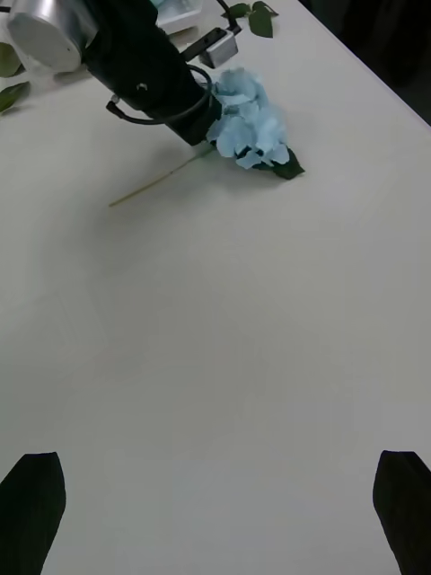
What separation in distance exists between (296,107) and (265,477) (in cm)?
52.7

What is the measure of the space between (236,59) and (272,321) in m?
0.502

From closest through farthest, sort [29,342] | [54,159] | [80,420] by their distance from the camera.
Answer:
[80,420]
[29,342]
[54,159]

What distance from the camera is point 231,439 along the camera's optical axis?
0.364 m

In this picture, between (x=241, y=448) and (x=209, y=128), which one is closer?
(x=241, y=448)

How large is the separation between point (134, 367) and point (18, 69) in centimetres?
68.6

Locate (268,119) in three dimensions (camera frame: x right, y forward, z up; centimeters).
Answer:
(7.4, 45.7, 22.1)

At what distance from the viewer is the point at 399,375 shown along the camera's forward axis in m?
0.368

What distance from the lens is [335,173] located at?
0.490 meters

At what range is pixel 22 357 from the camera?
0.437 m

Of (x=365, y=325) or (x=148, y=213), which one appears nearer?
(x=365, y=325)

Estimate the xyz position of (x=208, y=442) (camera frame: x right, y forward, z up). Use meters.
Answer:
(-0.002, 0.366, -0.160)

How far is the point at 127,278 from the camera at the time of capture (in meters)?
0.465

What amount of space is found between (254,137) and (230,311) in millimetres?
228

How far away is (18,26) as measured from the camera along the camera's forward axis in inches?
12.14

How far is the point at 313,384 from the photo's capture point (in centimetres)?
37.6

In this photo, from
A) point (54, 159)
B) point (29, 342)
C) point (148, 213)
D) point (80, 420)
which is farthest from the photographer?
point (54, 159)

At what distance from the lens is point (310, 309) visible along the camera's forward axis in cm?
41.2

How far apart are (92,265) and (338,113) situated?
0.434 meters

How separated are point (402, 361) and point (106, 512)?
0.344m

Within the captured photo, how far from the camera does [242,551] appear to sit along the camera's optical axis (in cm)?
32.3

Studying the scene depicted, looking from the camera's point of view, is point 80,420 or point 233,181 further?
point 233,181

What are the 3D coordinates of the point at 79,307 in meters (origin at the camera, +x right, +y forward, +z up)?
(-0.170, 0.456, -0.025)
